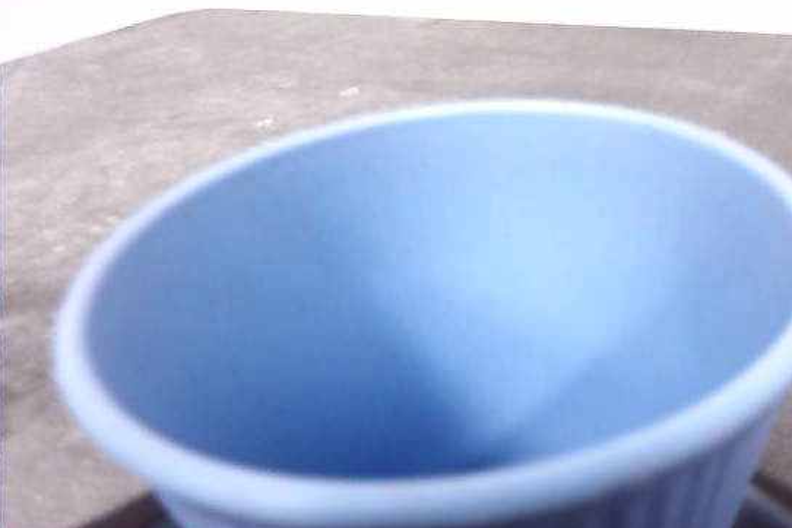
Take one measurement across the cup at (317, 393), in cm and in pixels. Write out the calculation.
Physical size ≈ 6.2 cm
Endpoints: (60, 393), (785, 393)
Apparent size = 785 - 60 = 725 px
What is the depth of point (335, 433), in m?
0.118
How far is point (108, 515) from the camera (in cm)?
8.5
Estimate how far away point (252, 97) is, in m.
0.476
